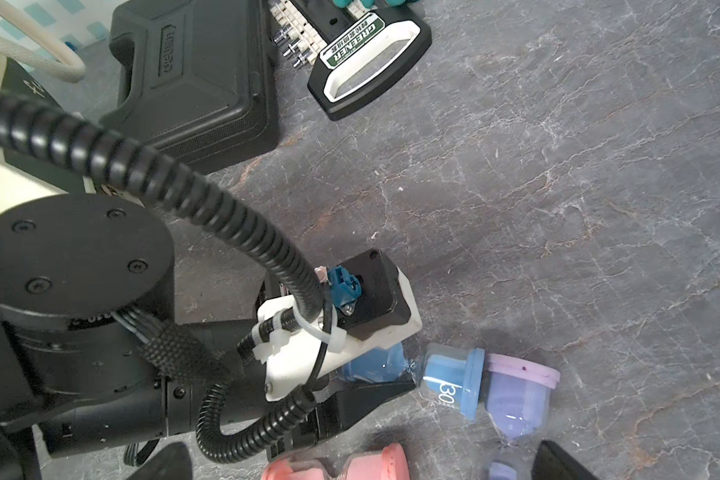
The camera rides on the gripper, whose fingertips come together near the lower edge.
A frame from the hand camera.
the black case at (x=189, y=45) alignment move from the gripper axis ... 19 centimeters to the left / 12 centimeters up
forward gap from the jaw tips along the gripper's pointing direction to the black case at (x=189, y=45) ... 36 centimeters
